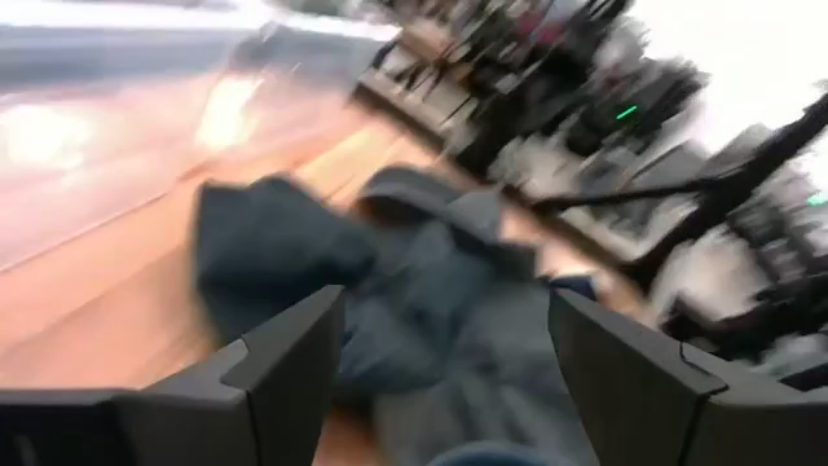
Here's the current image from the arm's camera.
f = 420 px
<question>Estimate how far from the lens the fabric at (453, 399) is. Tell me briefly.</question>
<answer>Its depth is about 30.5 centimetres.</answer>
<question>In the wrist image, what vertical offset does the fabric at (453, 399) have from the end effector's pointing axis? Tell me briefly.</question>
<answer>That's 16.0 centimetres down, gripper frame.</answer>
